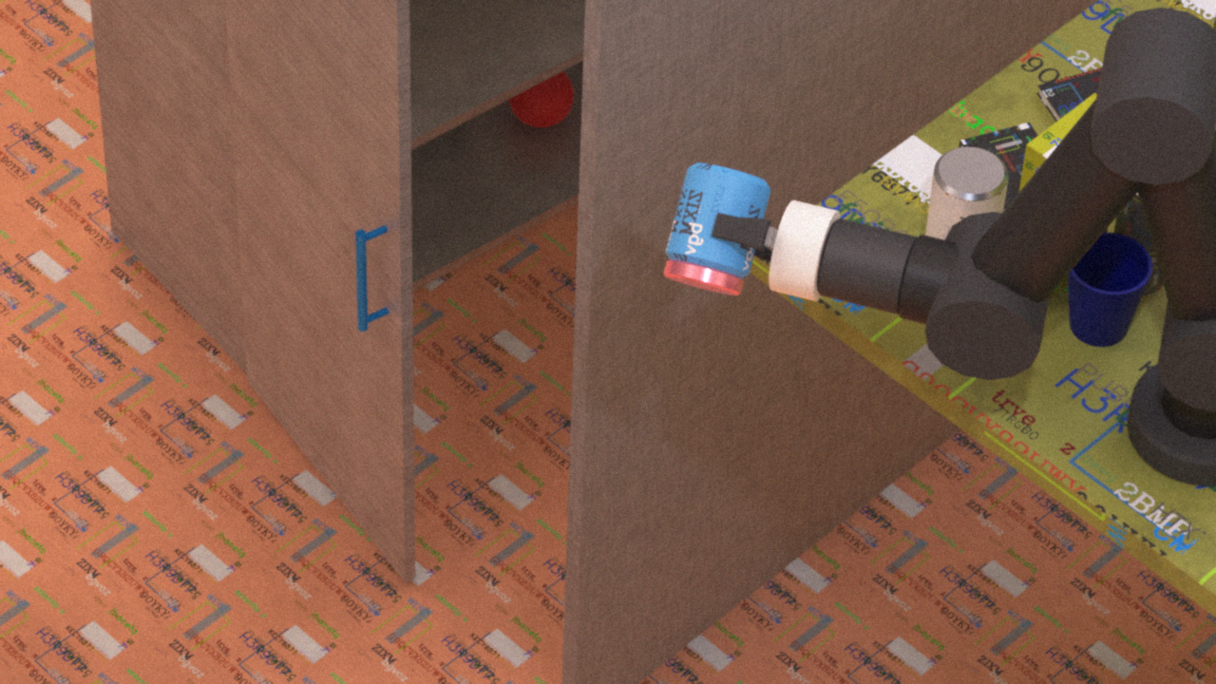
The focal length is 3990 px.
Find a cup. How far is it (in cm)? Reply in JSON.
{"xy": [1108, 289], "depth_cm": 356.8}
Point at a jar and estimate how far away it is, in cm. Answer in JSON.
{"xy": [697, 224], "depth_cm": 339.3}
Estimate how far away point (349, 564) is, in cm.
453.3
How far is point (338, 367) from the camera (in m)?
4.412
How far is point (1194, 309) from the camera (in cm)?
332.3
